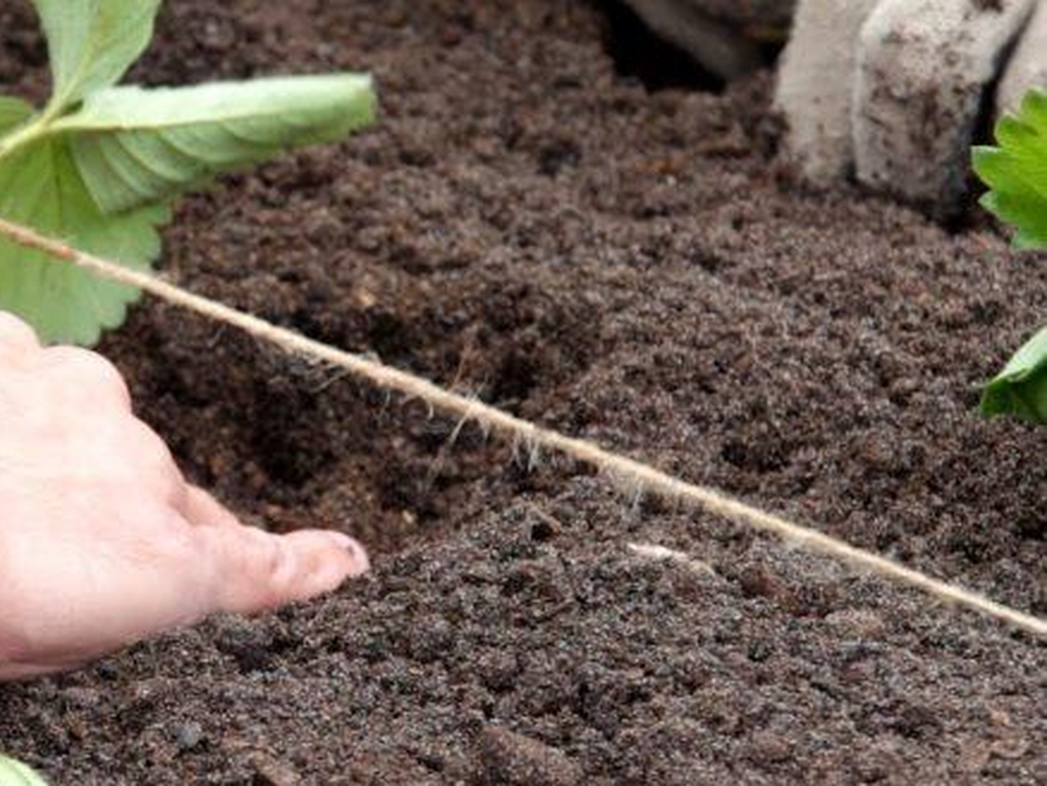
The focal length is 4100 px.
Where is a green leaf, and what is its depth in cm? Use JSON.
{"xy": [204, 130], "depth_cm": 124.3}
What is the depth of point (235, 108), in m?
1.235
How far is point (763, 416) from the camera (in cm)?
116.0
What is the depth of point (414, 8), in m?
1.501
